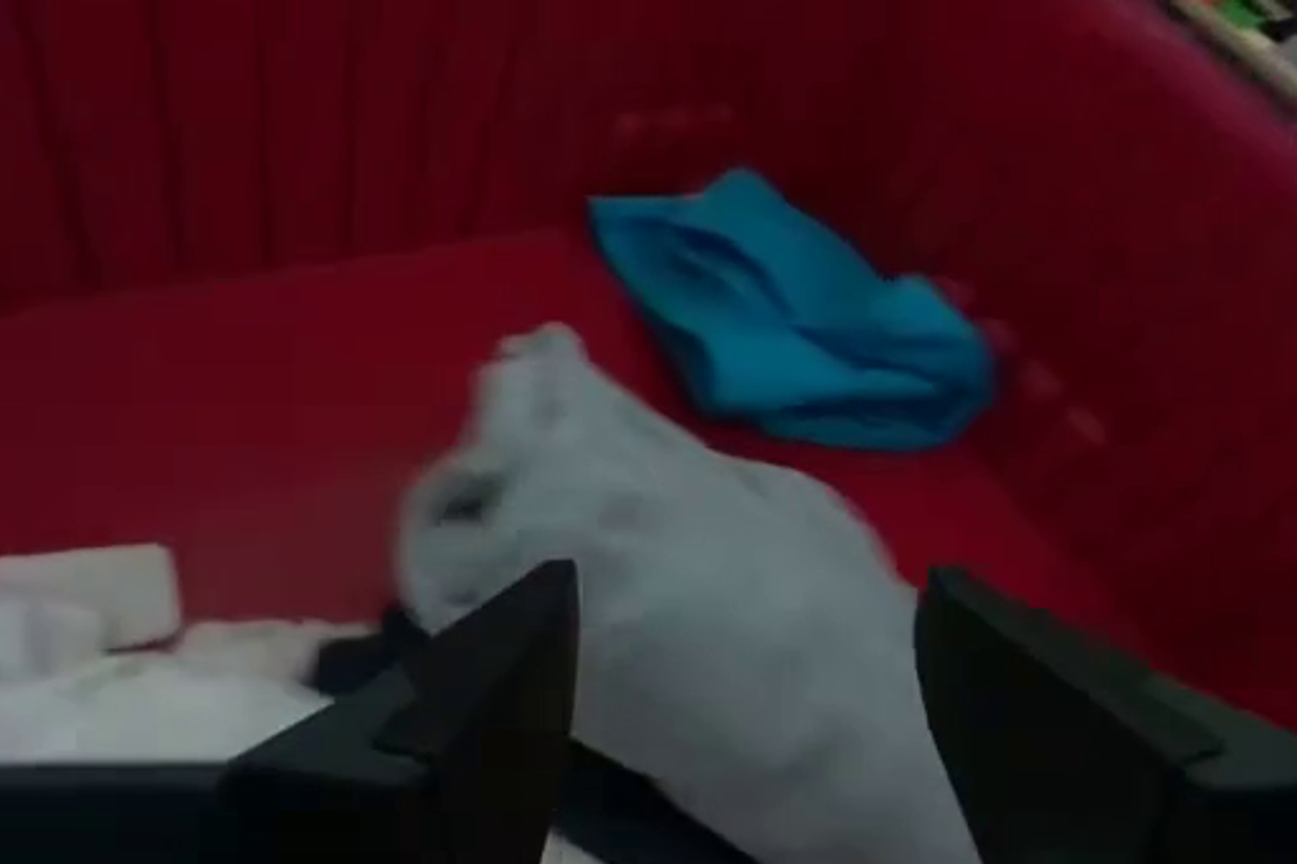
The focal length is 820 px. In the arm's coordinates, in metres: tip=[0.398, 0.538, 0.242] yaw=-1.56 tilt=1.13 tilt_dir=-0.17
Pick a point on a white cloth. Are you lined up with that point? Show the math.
White cloth: at (51, 672)
Going straight down, the gripper lands: below the picture
Offset right in the picture ≈ -0.123 m
Offset up in the picture ≈ 0.032 m
Picture right, in the arm's axes = (cos(yaw), sin(yaw)) = (cos(-1.56), sin(-1.56)) = (0.011, -1.000)
Picture up, in the arm's axes = (-sin(yaw), cos(yaw)) = (1.000, 0.011)
Move = offset right × picture right + offset up × picture up = -0.123 × (0.011, -1.000) + 0.032 × (1.000, 0.011) = (0.031, 0.123) m
Goal = tip + move = (0.398, 0.538) + (0.031, 0.123) = (0.429, 0.661) m
Distance to move = √(0.031² + 0.123²) = 0.127 m
Lined up (within 0.02 m)? 0.127 ≥ 0.02, so no
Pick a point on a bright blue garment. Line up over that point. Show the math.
Bright blue garment: at (799, 317)
Going straight down, the gripper lands: below the picture
Offset right in the picture ≈ 0.086 m
Offset up in the picture ≈ 0.249 m
Picture right, in the arm's axes = (cos(yaw), sin(yaw)) = (cos(-1.56), sin(-1.56)) = (0.011, -1.000)
Picture up, in the arm's axes = (-sin(yaw), cos(yaw)) = (1.000, 0.011)
Move = offset right × picture right + offset up × picture up = 0.086 × (0.011, -1.000) + 0.249 × (1.000, 0.011) = (0.250, -0.083) m
Goal = tip + move = (0.398, 0.538) + (0.250, -0.083) = (0.648, 0.455) m
Distance to move = √(0.250² + (-0.083)²) = 0.263 m
Already lined up (within 0.02 m)? 0.263 ≥ 0.02, so no
